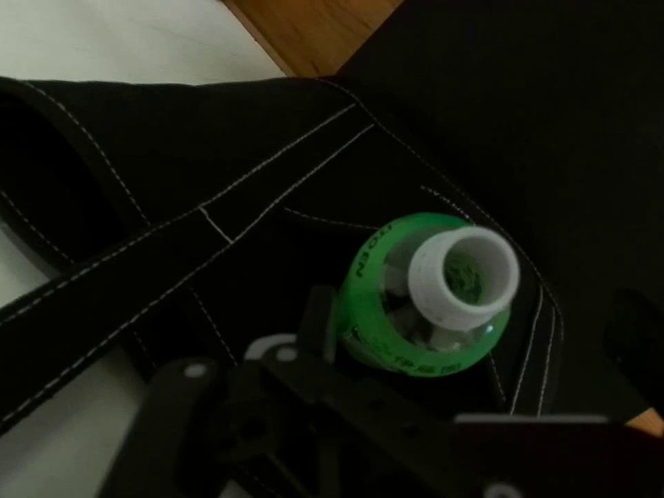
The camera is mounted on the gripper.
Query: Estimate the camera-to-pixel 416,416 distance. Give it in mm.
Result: 87 millimetres
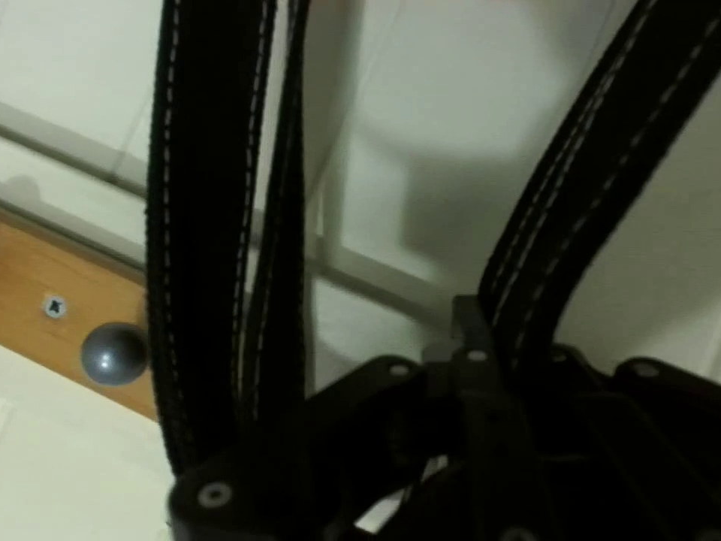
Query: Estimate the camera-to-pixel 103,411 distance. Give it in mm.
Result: 214 millimetres
